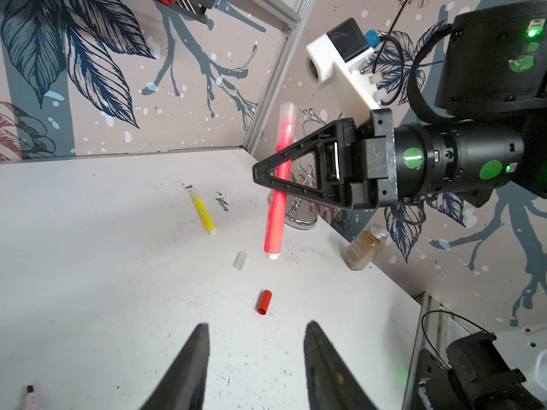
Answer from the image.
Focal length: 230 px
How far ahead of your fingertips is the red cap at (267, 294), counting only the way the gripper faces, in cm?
It's 23.3 centimeters.
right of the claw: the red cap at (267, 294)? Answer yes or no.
Yes.
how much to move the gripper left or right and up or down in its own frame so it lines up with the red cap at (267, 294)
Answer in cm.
It's 2.1 centimeters to the right and 23.6 centimeters down in the gripper's frame.
